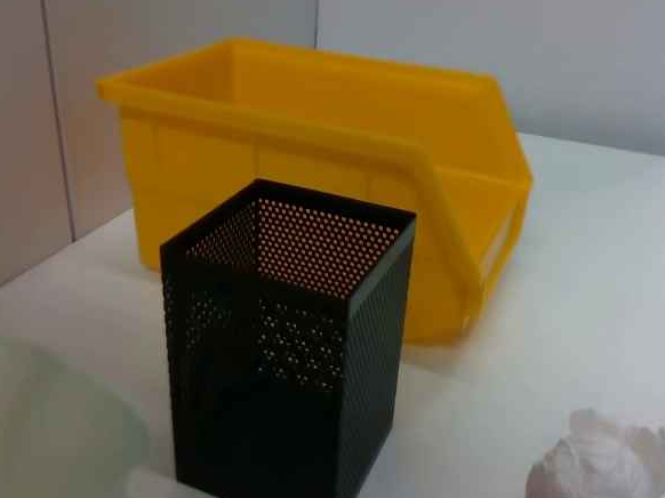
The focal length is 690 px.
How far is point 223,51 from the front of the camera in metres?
0.459

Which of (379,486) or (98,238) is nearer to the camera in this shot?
(379,486)

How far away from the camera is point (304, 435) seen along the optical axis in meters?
0.244

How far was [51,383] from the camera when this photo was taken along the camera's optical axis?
25.9cm

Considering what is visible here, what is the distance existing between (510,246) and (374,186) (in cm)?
12.8

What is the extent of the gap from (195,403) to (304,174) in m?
0.130

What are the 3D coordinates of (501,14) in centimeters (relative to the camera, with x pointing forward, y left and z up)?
(70.0, -16.7, 23.3)

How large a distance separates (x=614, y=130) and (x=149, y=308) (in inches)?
20.99

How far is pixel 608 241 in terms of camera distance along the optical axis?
1.650ft

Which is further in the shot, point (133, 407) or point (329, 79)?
point (329, 79)

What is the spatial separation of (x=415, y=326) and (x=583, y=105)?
45.5 centimetres

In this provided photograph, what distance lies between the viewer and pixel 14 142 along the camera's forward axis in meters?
0.388

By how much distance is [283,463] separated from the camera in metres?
0.255

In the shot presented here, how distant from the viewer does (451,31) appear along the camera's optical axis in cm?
71.9

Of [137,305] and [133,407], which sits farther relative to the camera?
[137,305]

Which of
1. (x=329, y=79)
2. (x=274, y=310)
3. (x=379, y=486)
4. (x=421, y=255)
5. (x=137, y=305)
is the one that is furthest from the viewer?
(x=329, y=79)

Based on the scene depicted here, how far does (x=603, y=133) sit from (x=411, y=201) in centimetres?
48.0

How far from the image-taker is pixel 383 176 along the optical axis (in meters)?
0.323

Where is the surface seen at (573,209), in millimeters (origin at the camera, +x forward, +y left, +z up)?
(548, -186, 31)

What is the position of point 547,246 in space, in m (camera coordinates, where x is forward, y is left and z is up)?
(0.491, -0.150, 0.002)

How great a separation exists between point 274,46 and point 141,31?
9.2 centimetres

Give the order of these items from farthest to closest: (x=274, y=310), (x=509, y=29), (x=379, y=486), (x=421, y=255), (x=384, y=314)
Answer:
1. (x=509, y=29)
2. (x=421, y=255)
3. (x=379, y=486)
4. (x=384, y=314)
5. (x=274, y=310)

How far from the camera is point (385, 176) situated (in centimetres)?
32.2
